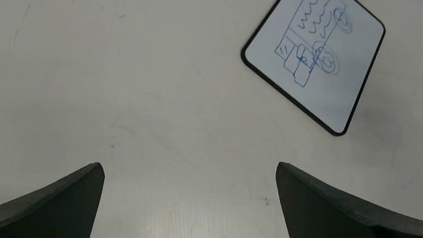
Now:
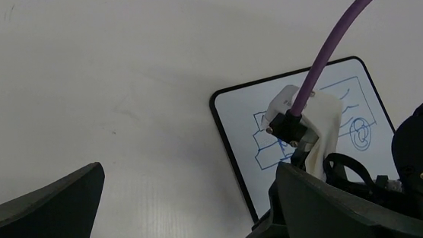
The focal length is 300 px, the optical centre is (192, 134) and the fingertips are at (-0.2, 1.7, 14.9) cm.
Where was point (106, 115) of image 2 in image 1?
[105, 129]
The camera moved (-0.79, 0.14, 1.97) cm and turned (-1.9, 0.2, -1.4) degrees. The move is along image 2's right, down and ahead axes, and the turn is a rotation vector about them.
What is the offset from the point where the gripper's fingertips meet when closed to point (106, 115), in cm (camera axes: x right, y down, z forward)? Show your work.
In image 1: (105, 129)
Lens distortion: small
Without the rotation = (105, 129) rotated by (1.9, -0.2, 1.4) degrees = (104, 117)
Parallax in x = 104 - 106 = -2 px, too small to triangulate
Depth by eye ≈ 33.1 cm
Right of the camera ≈ -9.6 cm
Down from the camera ≈ -2.2 cm
From the fingertips = (right, down, depth) - fingertips = (-9.6, -2.2, 33.1) - (-0.2, 1.7, 14.9) = (-9.4, -3.9, 18.2) cm
Is that point where the fingertips would close? no
